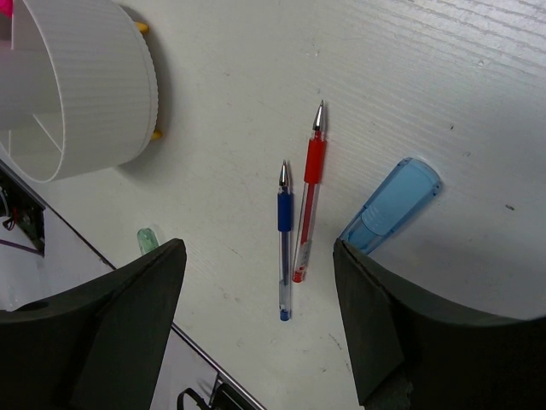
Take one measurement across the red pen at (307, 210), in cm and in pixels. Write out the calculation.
True size ≈ 13.7 cm
Edges: (298, 282), (323, 101)
Size in the image = sqrt((323 - 298)^2 + (282 - 101)^2) = 183 px
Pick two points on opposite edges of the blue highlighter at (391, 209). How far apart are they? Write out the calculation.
True size ≈ 2.5 cm
Edges: (374, 192), (404, 222)
Size in the image = sqrt((404 - 374)^2 + (222 - 192)^2) = 42 px
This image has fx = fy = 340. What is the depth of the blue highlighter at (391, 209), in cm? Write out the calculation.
Distance = focal length * true size / size in the image = 340 * 2.5 / 42 = 20.2 cm
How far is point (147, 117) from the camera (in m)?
0.275
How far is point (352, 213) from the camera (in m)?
0.227
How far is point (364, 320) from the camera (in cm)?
10.2
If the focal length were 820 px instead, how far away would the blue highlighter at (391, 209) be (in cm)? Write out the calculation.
Distance = focal length * true size / size in the image = 820 * 2.5 / 42 = 48.8 cm
